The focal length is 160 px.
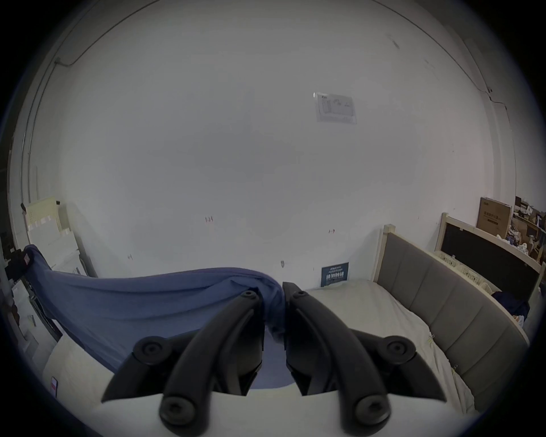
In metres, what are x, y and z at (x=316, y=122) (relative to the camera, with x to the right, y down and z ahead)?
(0.205, -0.456, 0.662)

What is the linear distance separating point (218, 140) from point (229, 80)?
32.4 cm

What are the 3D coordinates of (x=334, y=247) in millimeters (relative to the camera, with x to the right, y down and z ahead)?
(340, 156, 836)

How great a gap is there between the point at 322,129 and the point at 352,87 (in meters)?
0.347

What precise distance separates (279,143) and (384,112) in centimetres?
67.0

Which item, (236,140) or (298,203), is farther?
(298,203)

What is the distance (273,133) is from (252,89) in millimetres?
252

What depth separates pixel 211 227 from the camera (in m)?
0.755

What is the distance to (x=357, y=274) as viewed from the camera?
2.950ft

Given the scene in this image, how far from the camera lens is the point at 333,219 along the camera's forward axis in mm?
793

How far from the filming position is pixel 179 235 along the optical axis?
75.2cm

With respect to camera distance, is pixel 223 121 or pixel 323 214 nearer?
pixel 223 121

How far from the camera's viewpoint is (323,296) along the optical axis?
79.5cm

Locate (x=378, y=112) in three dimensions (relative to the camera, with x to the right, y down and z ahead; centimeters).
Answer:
(59.1, -59.7, 65.1)

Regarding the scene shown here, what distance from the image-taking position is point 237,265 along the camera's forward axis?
0.818 meters

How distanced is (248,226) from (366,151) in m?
0.724

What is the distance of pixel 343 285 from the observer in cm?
85.4

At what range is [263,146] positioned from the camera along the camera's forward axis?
678 mm

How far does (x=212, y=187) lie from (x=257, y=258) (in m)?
0.417

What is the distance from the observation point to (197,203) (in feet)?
2.364
